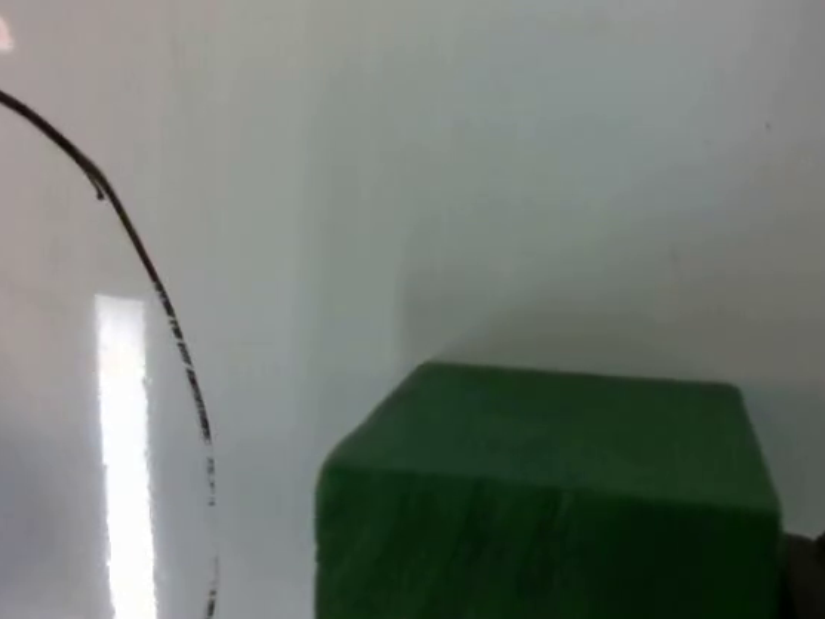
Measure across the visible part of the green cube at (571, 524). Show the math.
Actual span ≈ 5.1 cm
Opposite edges: (317, 524), (778, 524)
Span in the image = 778 - 317 = 461 px
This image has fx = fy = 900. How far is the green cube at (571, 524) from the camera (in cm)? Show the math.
Distance = focal length * actual span / span in the image = 900 * 5.1 / 461 = 10.0 cm
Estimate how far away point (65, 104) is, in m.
0.153
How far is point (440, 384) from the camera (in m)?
0.136
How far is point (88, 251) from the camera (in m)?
0.157
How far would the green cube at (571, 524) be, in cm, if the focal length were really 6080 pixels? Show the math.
Distance = focal length * actual span / span in the image = 6080 * 5.1 / 461 = 67.3 cm
